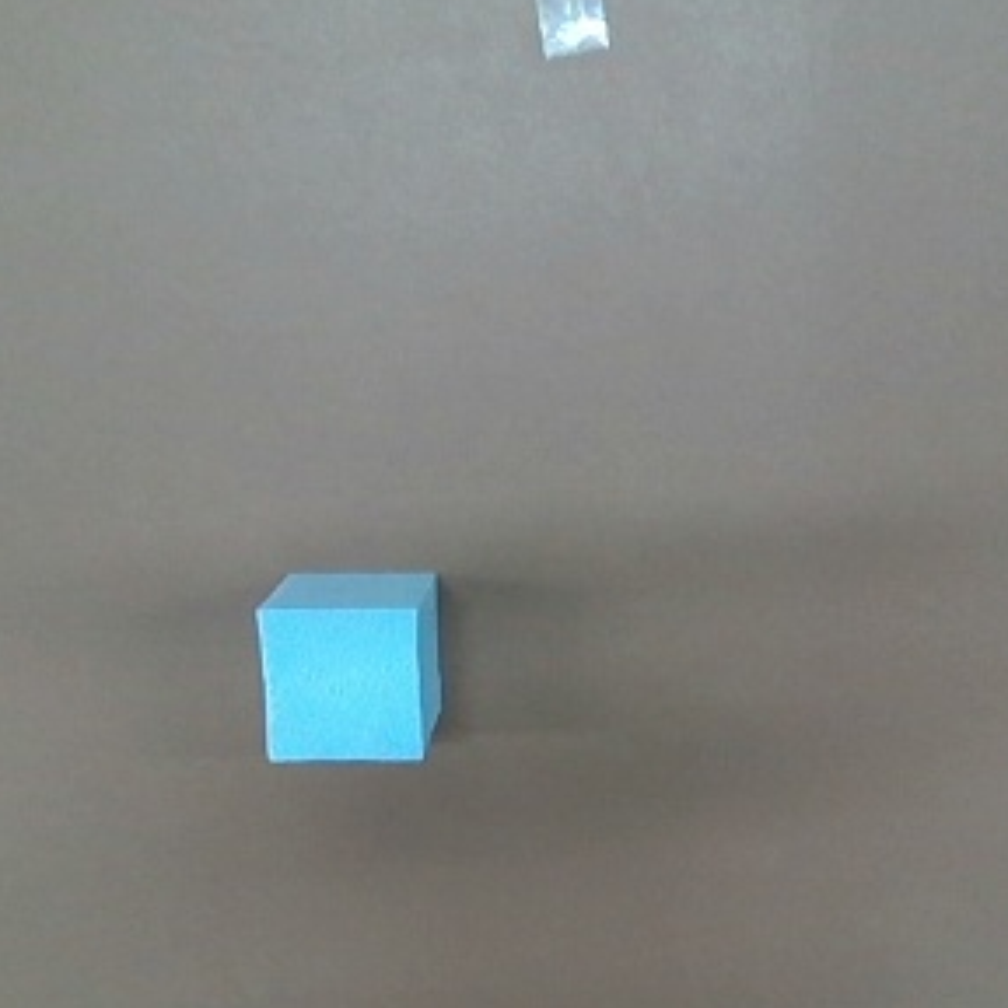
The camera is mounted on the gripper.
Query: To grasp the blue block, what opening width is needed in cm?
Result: Approximately 6.6 centimetres.
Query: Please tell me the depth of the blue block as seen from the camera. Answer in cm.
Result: Approximately 51.0 centimetres.
